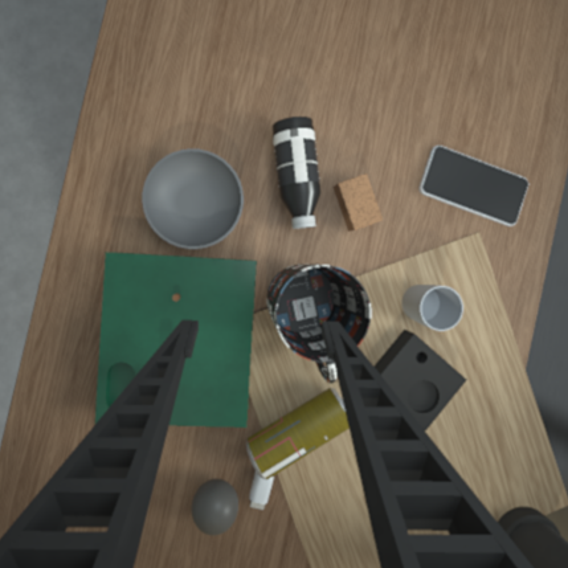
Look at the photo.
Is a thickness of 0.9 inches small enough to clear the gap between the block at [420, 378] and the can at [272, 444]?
yes
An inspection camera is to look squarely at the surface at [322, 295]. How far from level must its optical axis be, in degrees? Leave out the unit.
90
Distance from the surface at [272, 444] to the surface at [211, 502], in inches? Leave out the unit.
3.9
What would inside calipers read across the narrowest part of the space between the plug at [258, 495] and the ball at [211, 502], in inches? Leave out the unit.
0.7
